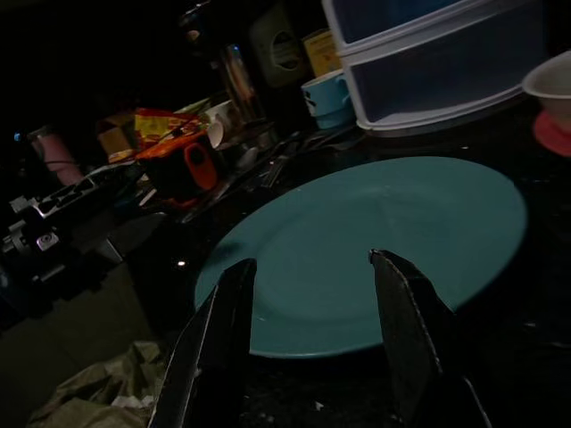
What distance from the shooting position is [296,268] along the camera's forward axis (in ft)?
0.815

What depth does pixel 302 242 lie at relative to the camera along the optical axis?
0.279 meters

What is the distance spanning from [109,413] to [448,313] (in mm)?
950

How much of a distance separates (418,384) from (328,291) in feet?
0.459

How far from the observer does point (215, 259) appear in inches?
10.88

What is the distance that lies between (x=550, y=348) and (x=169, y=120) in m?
0.923

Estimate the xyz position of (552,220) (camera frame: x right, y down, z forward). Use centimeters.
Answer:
(14.5, 0.9, 19.3)

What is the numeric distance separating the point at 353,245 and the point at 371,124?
0.849 feet

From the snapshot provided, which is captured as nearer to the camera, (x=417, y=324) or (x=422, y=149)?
(x=417, y=324)

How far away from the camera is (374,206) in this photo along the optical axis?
0.946 ft

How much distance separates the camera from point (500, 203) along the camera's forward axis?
0.200 metres

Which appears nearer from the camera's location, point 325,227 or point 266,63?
point 325,227

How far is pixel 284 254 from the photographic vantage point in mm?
273

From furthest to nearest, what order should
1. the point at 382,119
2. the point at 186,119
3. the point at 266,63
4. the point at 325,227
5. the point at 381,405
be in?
the point at 186,119
the point at 266,63
the point at 382,119
the point at 325,227
the point at 381,405

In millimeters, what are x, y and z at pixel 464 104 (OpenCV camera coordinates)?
(192, -107, 384)

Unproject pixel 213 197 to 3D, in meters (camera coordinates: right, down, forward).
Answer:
(-0.097, -0.010, 0.488)

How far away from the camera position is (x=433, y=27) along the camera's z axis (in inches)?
13.69

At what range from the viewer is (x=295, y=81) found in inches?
26.21

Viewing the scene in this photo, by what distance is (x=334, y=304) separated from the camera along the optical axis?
0.643 feet

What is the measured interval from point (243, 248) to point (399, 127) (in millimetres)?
247

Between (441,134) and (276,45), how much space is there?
374 mm

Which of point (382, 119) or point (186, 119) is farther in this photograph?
point (186, 119)

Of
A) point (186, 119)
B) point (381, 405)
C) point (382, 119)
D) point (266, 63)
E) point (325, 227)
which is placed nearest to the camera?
point (381, 405)
